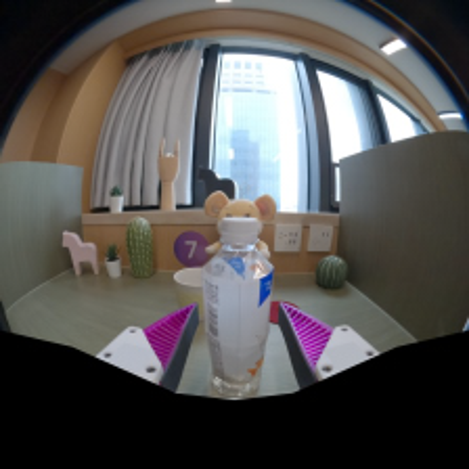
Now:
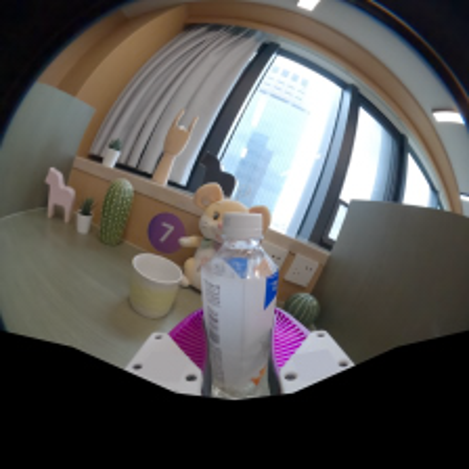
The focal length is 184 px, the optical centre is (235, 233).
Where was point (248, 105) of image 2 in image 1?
[217, 109]
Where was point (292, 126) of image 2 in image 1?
[264, 113]
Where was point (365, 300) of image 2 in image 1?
[382, 242]
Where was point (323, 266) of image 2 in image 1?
[338, 228]
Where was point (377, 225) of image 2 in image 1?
[368, 172]
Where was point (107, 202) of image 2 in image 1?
[130, 241]
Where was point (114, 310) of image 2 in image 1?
hidden
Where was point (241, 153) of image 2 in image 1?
[229, 155]
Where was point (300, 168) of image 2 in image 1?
[287, 148]
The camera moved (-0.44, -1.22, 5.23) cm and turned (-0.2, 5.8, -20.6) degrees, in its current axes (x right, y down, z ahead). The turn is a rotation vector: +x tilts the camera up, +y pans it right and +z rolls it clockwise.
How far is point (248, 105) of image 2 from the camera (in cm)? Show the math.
In image 1: (217, 109)
Lens distortion: too large to triangulate
Estimated depth ≈ 97.9 cm
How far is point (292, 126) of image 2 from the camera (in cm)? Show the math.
In image 1: (264, 113)
Lens distortion: too large to triangulate
Estimated depth ≈ 103.1 cm
